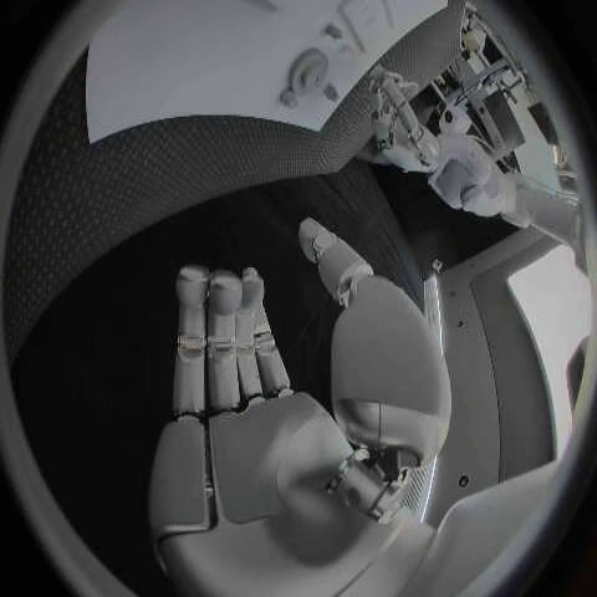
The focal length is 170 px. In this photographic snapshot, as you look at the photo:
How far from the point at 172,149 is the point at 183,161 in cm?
2.6

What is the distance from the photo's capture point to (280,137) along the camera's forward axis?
259 mm

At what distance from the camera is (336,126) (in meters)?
0.331

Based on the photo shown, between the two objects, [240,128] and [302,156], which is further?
[302,156]

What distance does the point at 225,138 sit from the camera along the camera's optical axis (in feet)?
0.596

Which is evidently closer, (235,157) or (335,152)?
(235,157)

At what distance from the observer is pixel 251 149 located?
0.786 feet

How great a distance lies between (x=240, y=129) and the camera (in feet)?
0.610

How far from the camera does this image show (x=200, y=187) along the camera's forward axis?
8.86 inches

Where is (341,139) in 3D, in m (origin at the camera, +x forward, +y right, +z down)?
(0.418, 0.149, -0.391)

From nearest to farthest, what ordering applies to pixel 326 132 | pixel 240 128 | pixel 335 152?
pixel 240 128
pixel 326 132
pixel 335 152

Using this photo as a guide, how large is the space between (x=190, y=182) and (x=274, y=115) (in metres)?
0.150

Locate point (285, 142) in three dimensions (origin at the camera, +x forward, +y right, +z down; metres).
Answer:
(0.282, -0.016, -0.250)

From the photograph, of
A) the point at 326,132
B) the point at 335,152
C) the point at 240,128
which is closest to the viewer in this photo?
the point at 240,128

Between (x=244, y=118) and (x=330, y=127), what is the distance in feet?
0.845

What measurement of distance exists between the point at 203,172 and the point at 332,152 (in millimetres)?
445

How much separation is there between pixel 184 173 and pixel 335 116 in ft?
1.088

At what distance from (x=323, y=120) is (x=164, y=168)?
31.7cm

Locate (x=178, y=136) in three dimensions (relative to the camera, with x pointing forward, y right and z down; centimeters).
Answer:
(12.7, -12.8, -14.5)

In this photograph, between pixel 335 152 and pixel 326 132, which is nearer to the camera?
pixel 326 132

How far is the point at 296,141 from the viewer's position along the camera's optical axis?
11.79 inches

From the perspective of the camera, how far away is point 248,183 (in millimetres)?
321

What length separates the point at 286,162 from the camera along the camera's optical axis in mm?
356
